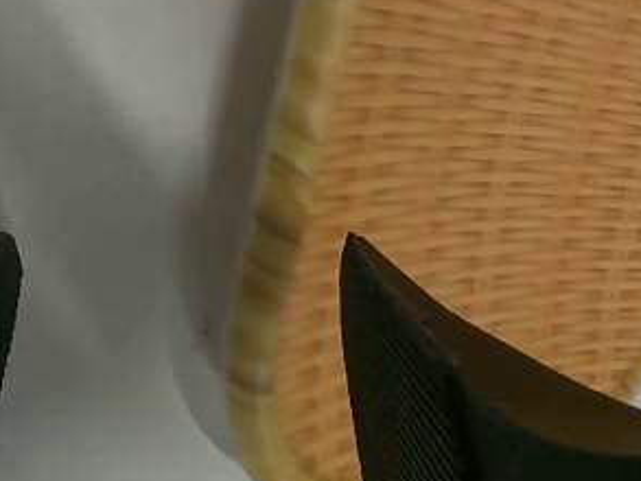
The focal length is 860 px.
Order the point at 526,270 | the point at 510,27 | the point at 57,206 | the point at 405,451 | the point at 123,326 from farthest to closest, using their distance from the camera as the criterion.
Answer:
the point at 526,270 → the point at 510,27 → the point at 123,326 → the point at 57,206 → the point at 405,451

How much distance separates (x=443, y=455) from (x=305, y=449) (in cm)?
11.5

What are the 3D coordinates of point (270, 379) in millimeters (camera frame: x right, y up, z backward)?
(-10, -27, -172)

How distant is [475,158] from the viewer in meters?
0.218

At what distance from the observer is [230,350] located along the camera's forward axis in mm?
169

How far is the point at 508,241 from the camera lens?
24.2 cm

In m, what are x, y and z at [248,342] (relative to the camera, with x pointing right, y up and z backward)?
(-0.014, -0.019, -0.167)

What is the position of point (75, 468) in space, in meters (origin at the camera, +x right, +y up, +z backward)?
(-0.051, -0.047, -0.177)

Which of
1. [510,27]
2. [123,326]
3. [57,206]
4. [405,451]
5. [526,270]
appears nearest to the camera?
[405,451]

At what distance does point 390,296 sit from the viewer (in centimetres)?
11.4

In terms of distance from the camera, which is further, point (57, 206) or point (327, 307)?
point (327, 307)

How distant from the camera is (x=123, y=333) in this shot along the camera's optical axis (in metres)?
0.173

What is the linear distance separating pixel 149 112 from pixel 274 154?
25 mm

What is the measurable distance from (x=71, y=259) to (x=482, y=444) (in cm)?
10.5

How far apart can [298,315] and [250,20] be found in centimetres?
6.1

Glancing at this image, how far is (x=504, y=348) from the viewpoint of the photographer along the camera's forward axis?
0.099 meters

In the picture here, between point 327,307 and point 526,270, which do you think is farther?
point 526,270

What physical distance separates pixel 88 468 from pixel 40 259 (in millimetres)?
51

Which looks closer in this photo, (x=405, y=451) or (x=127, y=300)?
(x=405, y=451)

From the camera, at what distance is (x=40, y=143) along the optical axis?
14.5 cm

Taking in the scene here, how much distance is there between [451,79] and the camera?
0.655 feet

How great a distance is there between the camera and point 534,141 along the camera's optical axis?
0.766 ft

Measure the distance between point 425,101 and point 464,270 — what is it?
0.055 metres
